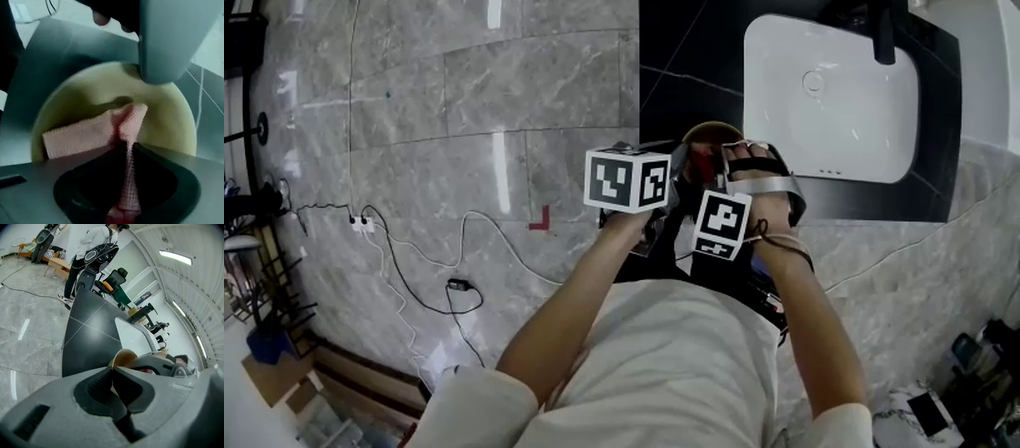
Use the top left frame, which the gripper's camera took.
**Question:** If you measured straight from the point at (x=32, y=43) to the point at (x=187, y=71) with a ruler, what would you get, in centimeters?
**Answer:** About 23.3 centimeters, straight-line.

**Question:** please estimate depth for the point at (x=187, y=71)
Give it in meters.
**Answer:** It's 0.154 meters away.

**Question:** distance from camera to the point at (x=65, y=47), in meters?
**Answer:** 0.130 meters or so.

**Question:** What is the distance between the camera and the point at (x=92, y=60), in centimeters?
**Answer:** Maybe 13.6 centimeters.

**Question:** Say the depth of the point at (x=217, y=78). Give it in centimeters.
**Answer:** The depth is 17.6 centimeters.

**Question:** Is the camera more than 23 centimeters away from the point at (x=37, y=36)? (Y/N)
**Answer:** N.

